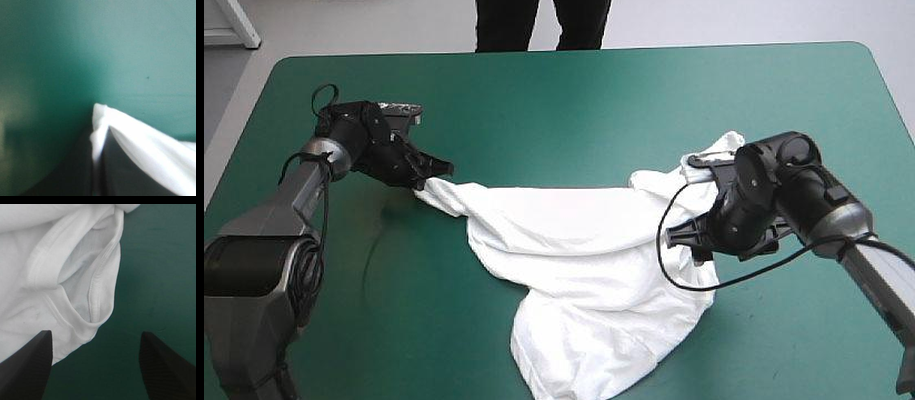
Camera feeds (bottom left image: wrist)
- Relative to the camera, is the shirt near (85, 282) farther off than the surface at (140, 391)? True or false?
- false
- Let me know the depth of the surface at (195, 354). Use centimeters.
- It's 22.3 cm away.
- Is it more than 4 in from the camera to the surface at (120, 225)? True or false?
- true
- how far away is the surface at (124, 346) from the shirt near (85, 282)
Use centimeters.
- Around 8.3 cm, point to point.
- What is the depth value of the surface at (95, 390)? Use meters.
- Maybe 0.239 m.
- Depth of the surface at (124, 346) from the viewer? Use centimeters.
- It's about 22.3 cm away.
